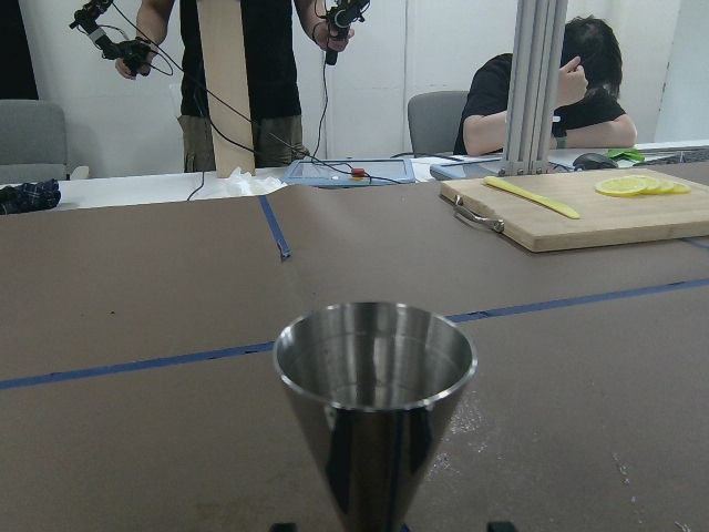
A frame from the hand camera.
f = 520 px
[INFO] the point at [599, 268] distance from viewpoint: 465 mm.
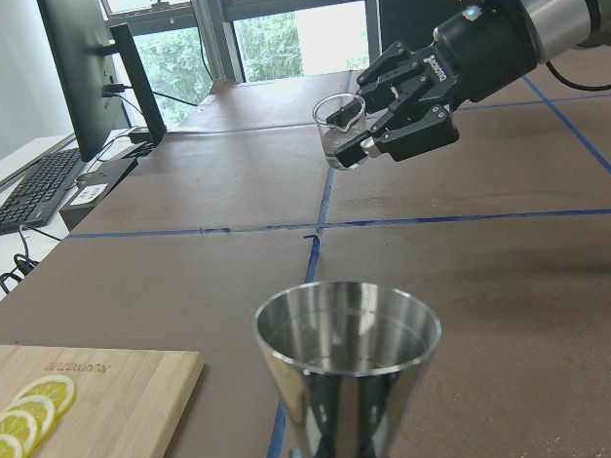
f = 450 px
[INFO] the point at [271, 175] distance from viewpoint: 777 mm.
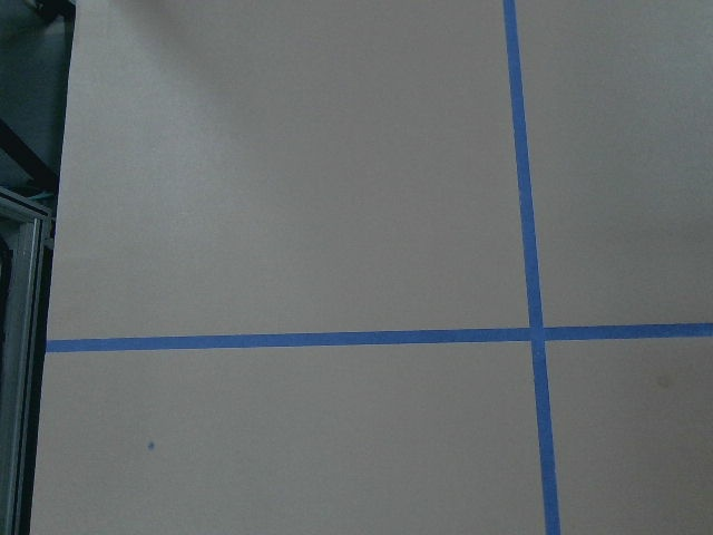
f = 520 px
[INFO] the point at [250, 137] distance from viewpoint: 448 mm.
